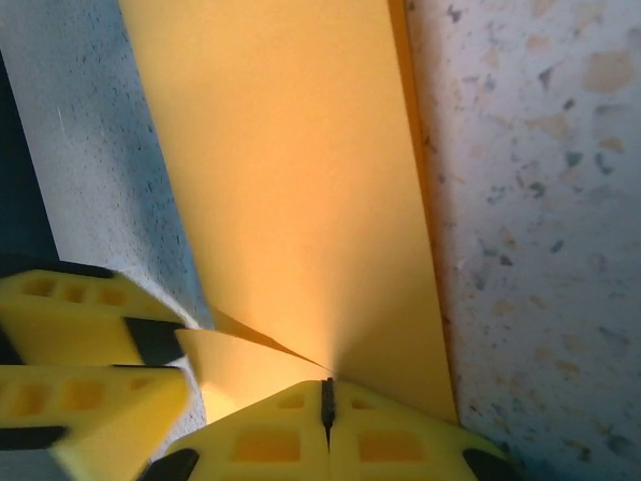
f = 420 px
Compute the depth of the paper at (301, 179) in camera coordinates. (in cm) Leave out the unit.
8.6
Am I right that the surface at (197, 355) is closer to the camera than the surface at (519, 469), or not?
no
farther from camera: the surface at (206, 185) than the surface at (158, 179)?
no
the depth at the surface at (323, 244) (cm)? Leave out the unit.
8.5
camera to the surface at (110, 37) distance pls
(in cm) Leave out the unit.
16.8
